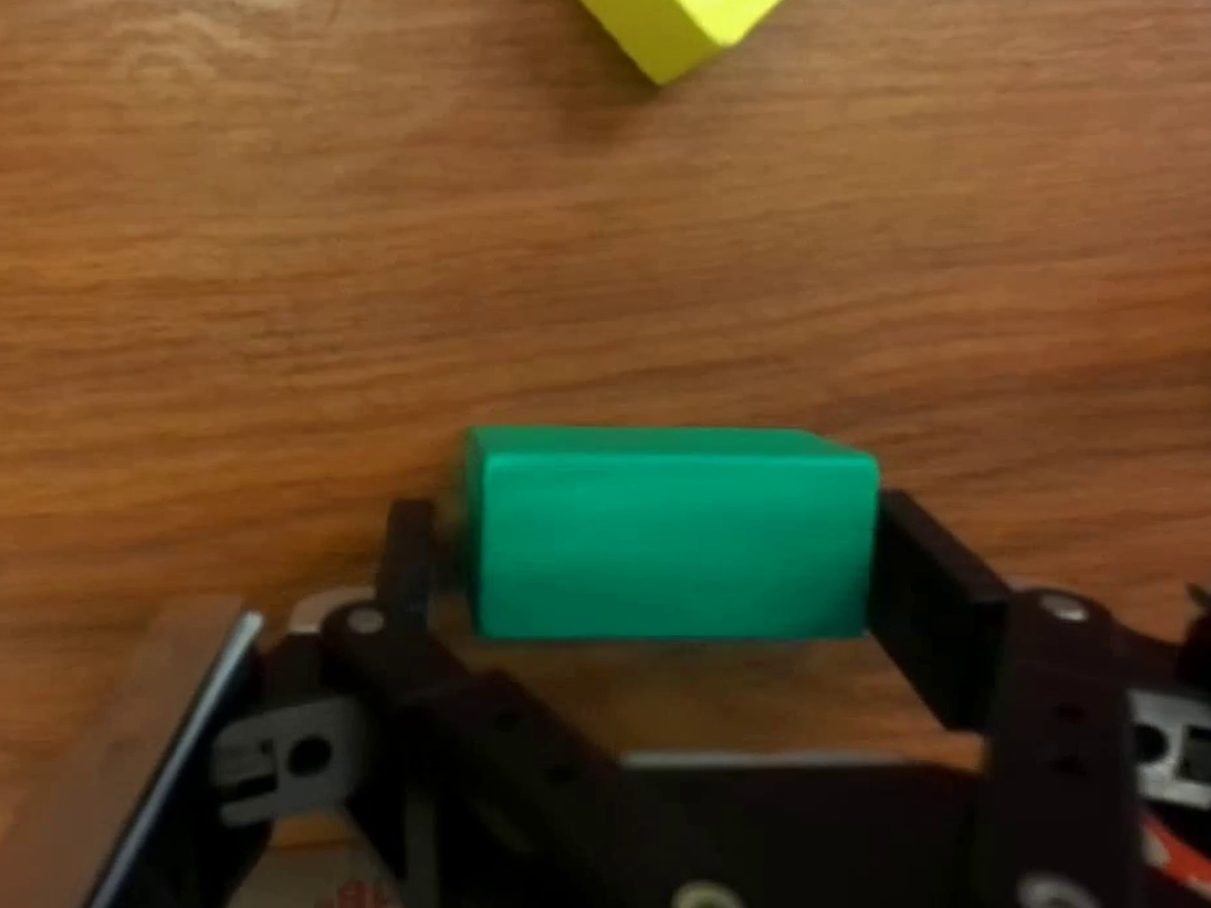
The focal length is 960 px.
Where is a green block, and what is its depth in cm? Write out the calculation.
Position in the image: (676, 543)
Edges: (467, 533), (873, 533)
Apparent size = 873 - 467 = 406 px
Physical size ≈ 6.0 cm
Depth = focal length * physical size / apparent size = 960 * 6.0 / 406 = 14.2 cm
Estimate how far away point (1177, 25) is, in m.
0.164
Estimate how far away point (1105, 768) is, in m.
0.086
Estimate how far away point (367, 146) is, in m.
0.156
